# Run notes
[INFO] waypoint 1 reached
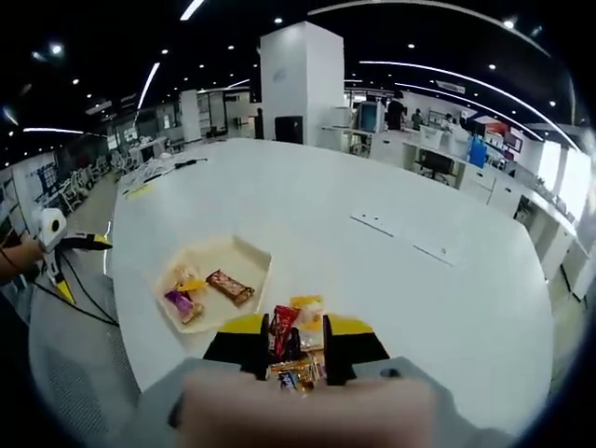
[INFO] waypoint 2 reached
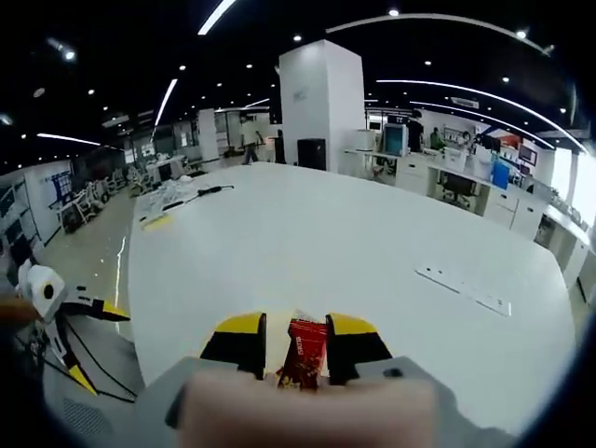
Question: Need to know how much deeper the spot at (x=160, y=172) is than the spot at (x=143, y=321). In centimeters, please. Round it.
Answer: 376 cm

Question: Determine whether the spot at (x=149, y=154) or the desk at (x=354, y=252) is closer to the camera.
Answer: The desk at (x=354, y=252)

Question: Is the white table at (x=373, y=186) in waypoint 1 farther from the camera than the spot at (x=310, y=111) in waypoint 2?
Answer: No

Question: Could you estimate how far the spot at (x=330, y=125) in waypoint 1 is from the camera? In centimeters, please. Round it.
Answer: 290 cm

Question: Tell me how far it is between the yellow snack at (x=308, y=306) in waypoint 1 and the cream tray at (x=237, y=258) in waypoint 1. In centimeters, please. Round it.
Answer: 17 cm

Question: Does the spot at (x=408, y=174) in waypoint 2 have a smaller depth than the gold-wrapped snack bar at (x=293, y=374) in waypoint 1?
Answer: No

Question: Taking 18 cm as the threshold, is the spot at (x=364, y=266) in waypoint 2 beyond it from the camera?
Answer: Yes

